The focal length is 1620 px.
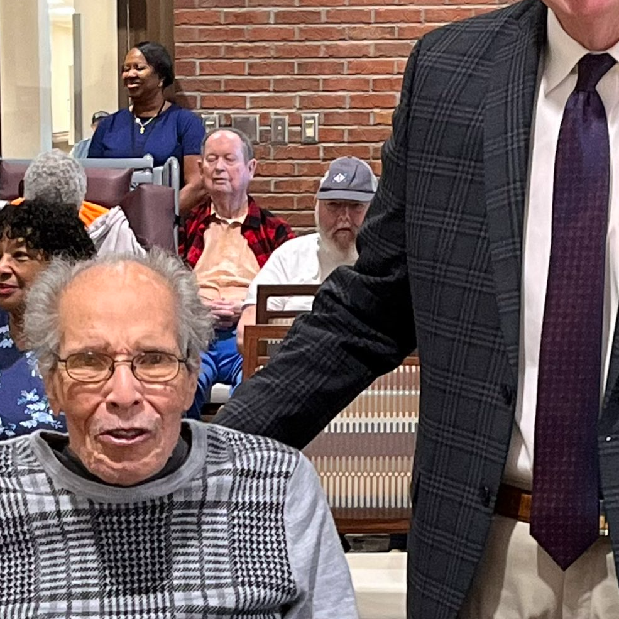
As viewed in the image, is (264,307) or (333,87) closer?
(264,307)

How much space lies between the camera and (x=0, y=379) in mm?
3425

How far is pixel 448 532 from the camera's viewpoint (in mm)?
1664

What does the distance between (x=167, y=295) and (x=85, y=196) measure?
122 inches

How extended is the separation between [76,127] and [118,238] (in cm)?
253

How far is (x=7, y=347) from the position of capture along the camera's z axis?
345 centimetres

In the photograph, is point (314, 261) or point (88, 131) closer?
point (314, 261)

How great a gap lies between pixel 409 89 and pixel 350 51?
4.89 meters

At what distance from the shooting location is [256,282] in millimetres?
4929

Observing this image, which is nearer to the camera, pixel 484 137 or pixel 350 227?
pixel 484 137

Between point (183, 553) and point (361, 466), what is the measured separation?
1.60 meters

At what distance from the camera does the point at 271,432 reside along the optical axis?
6.15 ft

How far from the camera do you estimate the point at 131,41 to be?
686 centimetres

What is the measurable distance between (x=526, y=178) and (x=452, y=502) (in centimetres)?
34

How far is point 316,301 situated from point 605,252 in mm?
430

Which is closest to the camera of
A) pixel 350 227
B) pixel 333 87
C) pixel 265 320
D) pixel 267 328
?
pixel 267 328

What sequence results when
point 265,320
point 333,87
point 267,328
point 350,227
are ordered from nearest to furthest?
point 267,328
point 265,320
point 350,227
point 333,87

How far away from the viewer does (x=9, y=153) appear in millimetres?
6939

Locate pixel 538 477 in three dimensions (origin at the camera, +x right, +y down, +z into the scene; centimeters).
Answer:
(22, 17, 160)

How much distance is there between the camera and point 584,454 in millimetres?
1580

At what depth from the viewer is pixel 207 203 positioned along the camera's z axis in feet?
18.2

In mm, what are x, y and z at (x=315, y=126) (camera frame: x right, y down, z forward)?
(22, -741, 6584)

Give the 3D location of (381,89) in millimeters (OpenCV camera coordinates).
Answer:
(293, -894, 6612)
